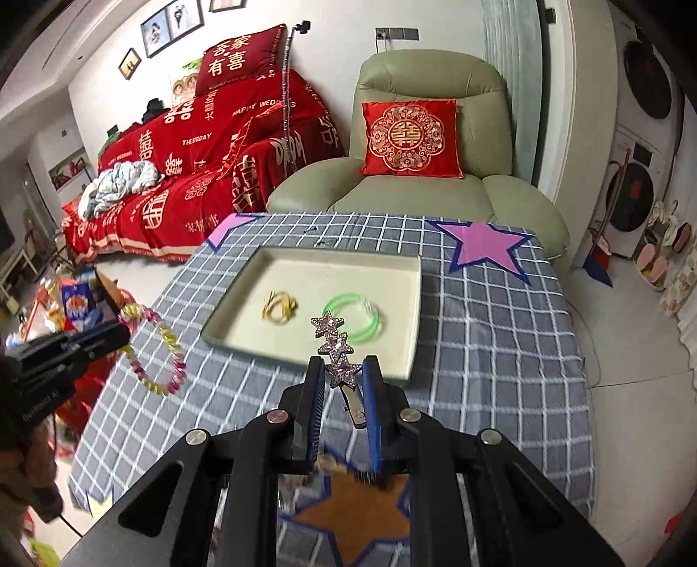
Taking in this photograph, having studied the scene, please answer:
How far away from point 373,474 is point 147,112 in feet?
9.079

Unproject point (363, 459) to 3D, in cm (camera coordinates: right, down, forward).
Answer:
(2.4, 17.0, 24.7)

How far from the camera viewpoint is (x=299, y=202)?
81.9 centimetres

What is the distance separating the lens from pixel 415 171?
3.042ft

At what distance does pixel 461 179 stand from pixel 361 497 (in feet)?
3.383

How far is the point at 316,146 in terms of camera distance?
1316 millimetres

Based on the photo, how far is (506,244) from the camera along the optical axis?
456mm

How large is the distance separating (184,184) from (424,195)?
50.07 inches

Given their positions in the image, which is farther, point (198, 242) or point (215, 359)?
point (198, 242)

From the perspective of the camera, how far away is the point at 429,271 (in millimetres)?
425

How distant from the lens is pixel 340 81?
4.191 feet

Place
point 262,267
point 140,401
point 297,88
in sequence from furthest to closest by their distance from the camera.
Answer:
point 297,88 > point 262,267 > point 140,401

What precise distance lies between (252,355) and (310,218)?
365mm

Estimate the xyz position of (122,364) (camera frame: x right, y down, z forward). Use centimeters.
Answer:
(-40.2, 12.2, 35.8)

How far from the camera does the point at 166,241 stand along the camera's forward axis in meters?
1.325

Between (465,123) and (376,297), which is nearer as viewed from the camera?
(376,297)

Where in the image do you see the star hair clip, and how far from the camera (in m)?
[338, 349], 0.133 m

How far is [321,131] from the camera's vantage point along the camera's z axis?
1.359 meters
